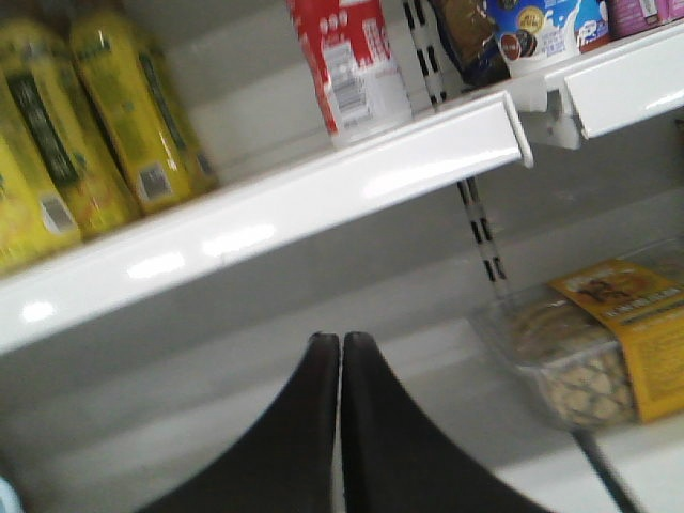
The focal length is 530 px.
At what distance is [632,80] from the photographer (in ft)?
0.716

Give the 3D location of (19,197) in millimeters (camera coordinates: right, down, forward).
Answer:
(-233, -31, 384)

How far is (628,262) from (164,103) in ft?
1.578

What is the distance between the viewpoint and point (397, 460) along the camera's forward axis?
2.75 inches

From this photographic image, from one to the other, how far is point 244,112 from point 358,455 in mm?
569

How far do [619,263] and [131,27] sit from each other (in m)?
0.529

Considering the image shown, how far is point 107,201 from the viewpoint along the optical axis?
17.91 inches

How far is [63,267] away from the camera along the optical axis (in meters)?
0.286

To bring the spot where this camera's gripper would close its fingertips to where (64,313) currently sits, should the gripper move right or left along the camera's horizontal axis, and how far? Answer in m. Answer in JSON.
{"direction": "left", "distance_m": 0.150}

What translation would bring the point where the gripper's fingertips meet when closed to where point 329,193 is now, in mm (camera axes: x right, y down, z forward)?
(-6, -53, 143)

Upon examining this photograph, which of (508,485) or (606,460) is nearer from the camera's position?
(508,485)

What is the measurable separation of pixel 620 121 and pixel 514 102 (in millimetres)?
59

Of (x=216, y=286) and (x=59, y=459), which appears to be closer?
(x=216, y=286)

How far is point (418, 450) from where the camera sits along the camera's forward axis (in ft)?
0.238

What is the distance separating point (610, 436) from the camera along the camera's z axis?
0.438 m

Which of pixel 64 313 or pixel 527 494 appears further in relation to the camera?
pixel 527 494

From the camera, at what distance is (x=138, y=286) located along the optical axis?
0.921ft

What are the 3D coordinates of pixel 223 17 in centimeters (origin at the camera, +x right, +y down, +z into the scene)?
(-13.0, -24.5, 58.2)

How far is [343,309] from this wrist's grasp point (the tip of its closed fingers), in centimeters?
53.7

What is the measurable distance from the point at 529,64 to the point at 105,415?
26.65 inches

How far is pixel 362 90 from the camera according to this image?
0.294 meters

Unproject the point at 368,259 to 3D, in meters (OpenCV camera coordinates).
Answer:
(0.031, 0.023, 0.637)

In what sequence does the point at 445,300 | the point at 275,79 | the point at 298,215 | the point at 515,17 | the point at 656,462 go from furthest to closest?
the point at 445,300 → the point at 275,79 → the point at 656,462 → the point at 515,17 → the point at 298,215

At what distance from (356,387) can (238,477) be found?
31 millimetres

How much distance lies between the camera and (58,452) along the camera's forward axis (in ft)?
2.431

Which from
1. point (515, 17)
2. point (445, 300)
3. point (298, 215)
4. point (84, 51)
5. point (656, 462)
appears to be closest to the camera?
point (298, 215)

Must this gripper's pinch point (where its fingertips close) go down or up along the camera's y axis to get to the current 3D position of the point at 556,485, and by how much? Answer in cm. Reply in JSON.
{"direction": "down", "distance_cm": 16.0}
